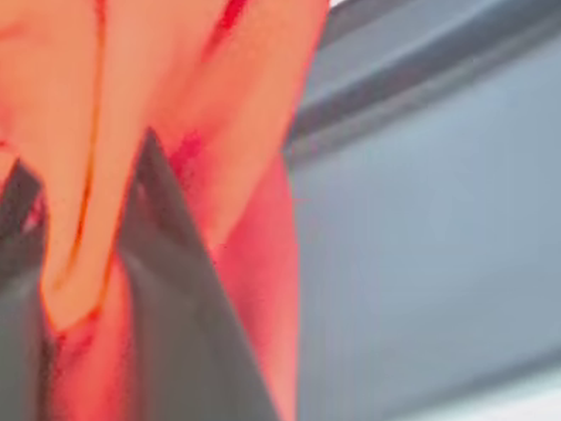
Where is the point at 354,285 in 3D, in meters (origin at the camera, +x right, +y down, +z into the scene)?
(0.014, 0.015, 0.159)

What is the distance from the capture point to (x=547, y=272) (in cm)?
15.1

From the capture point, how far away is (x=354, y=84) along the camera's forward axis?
0.176 meters

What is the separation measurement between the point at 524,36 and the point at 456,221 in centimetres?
4.3

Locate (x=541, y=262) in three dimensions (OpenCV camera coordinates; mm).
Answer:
(48, 9, 152)

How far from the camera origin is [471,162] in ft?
0.529

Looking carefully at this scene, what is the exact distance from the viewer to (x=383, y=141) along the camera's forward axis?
16.9 cm

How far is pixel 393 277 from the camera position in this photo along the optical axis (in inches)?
6.24

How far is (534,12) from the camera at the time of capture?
0.529 feet

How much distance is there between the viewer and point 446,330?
0.154m

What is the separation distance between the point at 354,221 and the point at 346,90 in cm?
3.3

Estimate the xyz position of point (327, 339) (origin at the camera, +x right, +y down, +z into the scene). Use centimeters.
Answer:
(0.9, 2.6, 15.7)

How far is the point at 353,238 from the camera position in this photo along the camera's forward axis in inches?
6.42

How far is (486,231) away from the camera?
0.513ft
